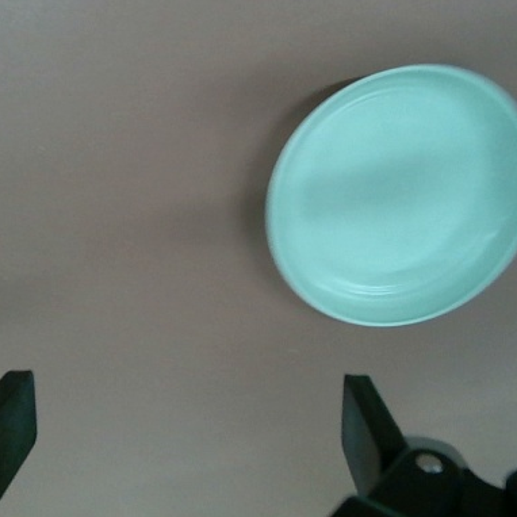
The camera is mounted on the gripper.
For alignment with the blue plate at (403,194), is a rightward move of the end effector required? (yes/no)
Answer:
Yes
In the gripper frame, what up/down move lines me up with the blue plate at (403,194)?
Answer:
You'd move 1.3 in up.
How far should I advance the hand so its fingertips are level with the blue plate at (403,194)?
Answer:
The blue plate at (403,194): 9.2 in.
